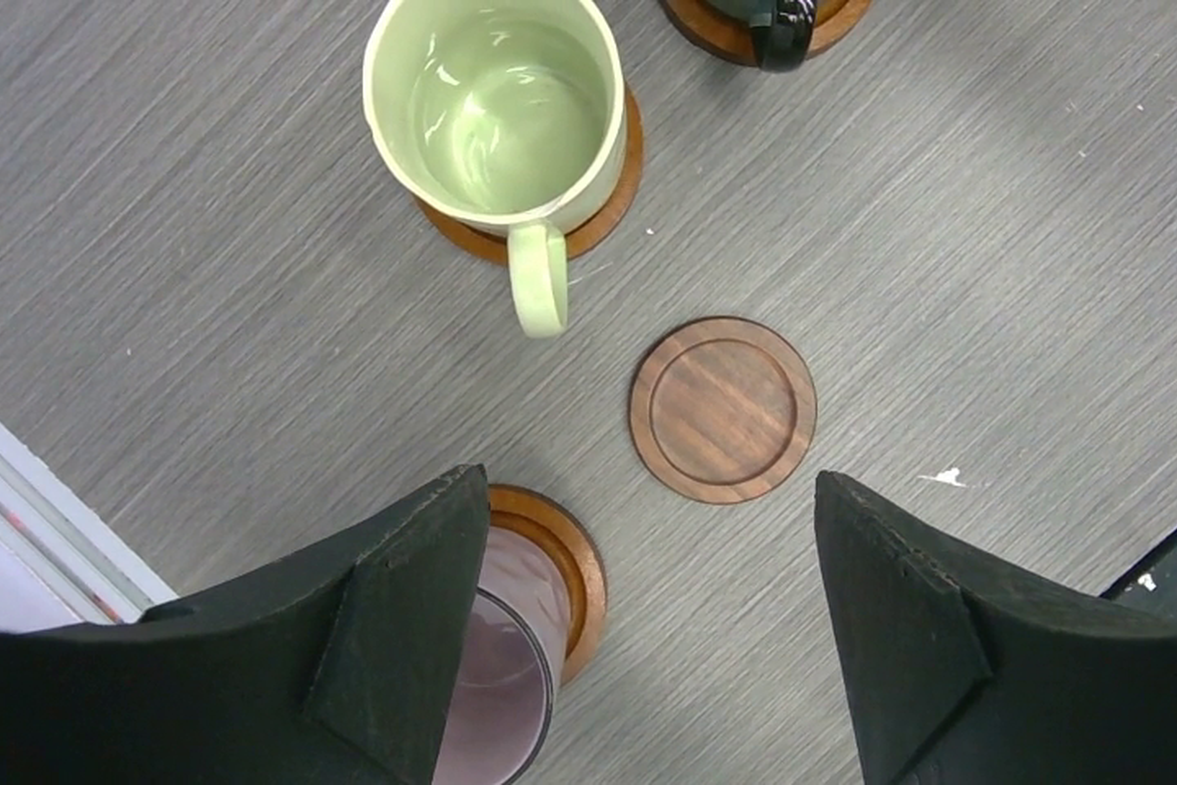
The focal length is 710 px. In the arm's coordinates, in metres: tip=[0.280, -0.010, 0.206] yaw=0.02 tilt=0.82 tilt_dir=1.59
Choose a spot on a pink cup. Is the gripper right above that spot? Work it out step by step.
Pink cup: at (519, 622)
Going straight down, the gripper lands at: (655, 412)
Offset right in the picture ≈ -0.048 m
Offset up in the picture ≈ -0.069 m
Picture right, in the arm's axes = (cos(yaw), sin(yaw)) = (cos(0.02), sin(0.02)) = (1.000, 0.020)
Picture up, in the arm's axes = (-sin(yaw), cos(yaw)) = (-0.020, 1.000)
Move = offset right × picture right + offset up × picture up = -0.048 × (1.000, 0.020) + (-0.069) × (-0.020, 1.000) = (-0.047, -0.070) m
New position = tip + move = (0.280, -0.010) + (-0.047, -0.070) = (0.233, -0.080) m
Length of the move = √((-0.047)² + (-0.070)²) = 0.084 m
Lined up (within 0.02 m)? 0.084 ≥ 0.02, so no
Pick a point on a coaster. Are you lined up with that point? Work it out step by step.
Coaster: at (720, 385)
Going straight down, the gripper lands at: (655, 412)
Offset right in the picture ≈ 0.030 m
Offset up in the picture ≈ 0.012 m
Picture right, in the arm's axes = (cos(yaw), sin(yaw)) = (cos(0.02), sin(0.02)) = (1.000, 0.020)
Picture up, in the arm's axes = (-sin(yaw), cos(yaw)) = (-0.020, 1.000)
Move = offset right × picture right + offset up × picture up = 0.030 × (1.000, 0.020) + 0.012 × (-0.020, 1.000) = (0.030, 0.013) m
New position = tip + move = (0.280, -0.010) + (0.030, 0.013) = (0.310, 0.003) m
Length of the move = √(0.030² + 0.013²) = 0.033 m
Lined up (within 0.02 m)? 0.033 ≥ 0.02, so no
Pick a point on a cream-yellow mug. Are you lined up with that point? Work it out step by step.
Cream-yellow mug: at (494, 107)
Going straight down, the gripper lands at: (655, 412)
Offset right in the picture ≈ -0.071 m
Offset up in the picture ≈ 0.137 m
Picture right, in the arm's axes = (cos(yaw), sin(yaw)) = (cos(0.02), sin(0.02)) = (1.000, 0.020)
Picture up, in the arm's axes = (-sin(yaw), cos(yaw)) = (-0.020, 1.000)
Move = offset right × picture right + offset up × picture up = -0.071 × (1.000, 0.020) + 0.137 × (-0.020, 1.000) = (-0.074, 0.136) m
New position = tip + move = (0.280, -0.010) + (-0.074, 0.136) = (0.206, 0.126) m
Length of the move = √((-0.074)² + 0.136²) = 0.155 m
Lined up (within 0.02 m)? 0.155 ≥ 0.02, so no
